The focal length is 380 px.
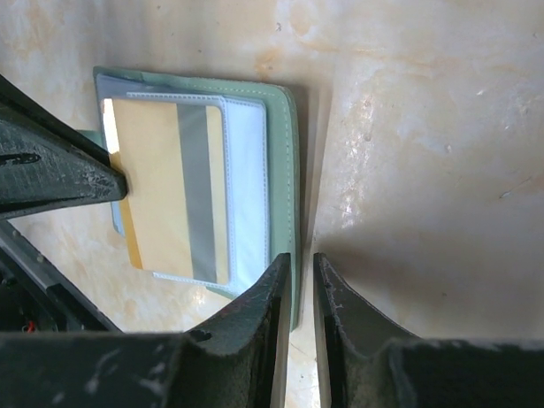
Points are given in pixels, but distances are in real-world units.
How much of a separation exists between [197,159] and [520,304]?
130mm

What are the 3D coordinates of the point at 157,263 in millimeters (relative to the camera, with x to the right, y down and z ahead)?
(-57, 29, 197)

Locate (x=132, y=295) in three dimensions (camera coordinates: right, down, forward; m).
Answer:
(-0.097, 0.064, 0.279)

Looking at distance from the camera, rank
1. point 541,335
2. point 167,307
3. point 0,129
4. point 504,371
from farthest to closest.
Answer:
1. point 167,307
2. point 0,129
3. point 541,335
4. point 504,371

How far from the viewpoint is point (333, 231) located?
14.4 cm

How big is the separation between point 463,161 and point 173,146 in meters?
0.116

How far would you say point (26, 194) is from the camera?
17.8 cm

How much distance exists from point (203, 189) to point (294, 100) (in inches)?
2.25

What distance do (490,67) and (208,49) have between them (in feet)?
0.387

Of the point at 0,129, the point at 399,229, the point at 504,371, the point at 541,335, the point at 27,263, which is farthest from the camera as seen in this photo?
the point at 27,263

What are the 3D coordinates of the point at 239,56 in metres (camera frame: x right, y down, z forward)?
(-0.013, -0.060, 0.159)

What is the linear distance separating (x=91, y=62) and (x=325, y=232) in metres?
0.191

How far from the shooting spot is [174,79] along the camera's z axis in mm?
180

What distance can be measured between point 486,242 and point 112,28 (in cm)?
21.9

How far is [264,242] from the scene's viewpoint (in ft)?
0.533

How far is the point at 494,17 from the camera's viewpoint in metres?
0.093

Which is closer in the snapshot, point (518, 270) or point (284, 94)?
point (518, 270)

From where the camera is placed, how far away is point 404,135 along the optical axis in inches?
4.59

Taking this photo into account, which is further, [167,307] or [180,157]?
[167,307]

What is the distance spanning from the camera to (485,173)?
4.01 inches

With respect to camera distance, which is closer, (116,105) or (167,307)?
(116,105)

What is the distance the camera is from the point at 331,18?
126 millimetres

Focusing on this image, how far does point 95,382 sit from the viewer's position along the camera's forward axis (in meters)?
0.032
